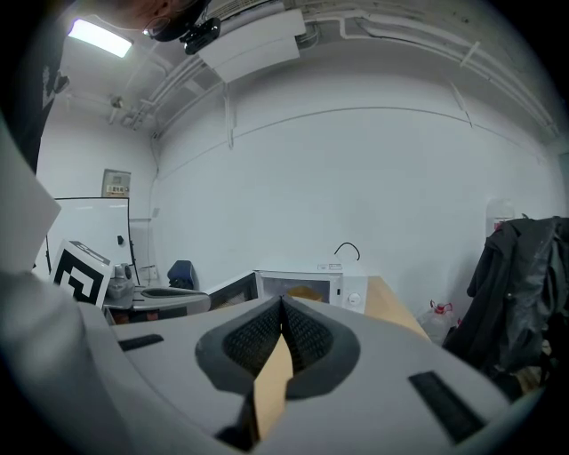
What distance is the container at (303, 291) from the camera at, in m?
I'd say 0.606m.
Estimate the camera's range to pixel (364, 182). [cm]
Its depth is about 84.0cm.
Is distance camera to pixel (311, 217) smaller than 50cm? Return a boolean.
False
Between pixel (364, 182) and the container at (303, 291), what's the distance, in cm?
I get 82.6cm.
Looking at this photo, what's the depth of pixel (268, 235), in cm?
I'd estimate 107.9cm.
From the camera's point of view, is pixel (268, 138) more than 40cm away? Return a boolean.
True
